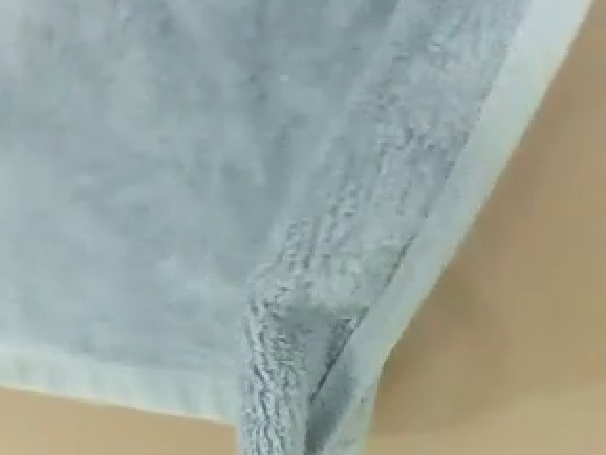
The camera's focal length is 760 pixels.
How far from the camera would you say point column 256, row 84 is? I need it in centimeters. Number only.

21.9

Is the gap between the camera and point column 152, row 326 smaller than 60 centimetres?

Yes.

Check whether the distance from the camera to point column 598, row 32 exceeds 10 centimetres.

Yes.

